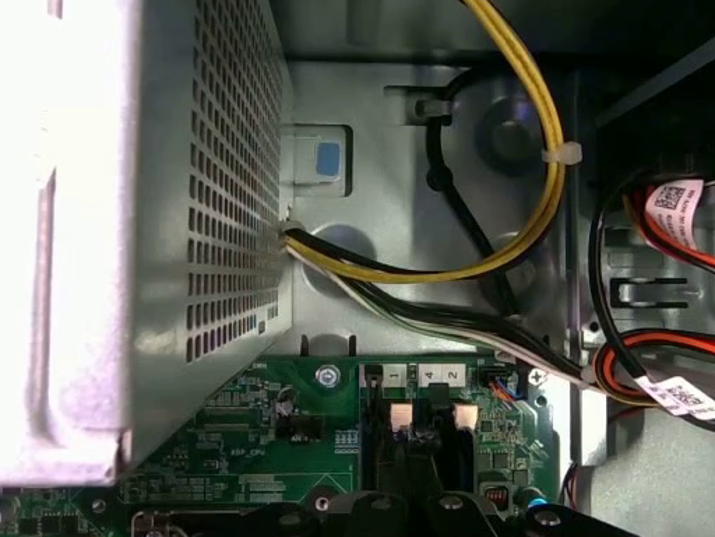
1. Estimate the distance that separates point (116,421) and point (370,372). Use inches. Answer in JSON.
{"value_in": 5.6}
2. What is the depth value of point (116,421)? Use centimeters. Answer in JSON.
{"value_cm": 5.1}
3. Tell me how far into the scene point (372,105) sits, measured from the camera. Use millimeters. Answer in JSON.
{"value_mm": 206}
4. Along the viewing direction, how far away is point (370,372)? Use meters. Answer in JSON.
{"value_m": 0.189}
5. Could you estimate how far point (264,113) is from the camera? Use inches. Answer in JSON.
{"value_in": 5.3}
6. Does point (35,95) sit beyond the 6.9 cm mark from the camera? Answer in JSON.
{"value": false}
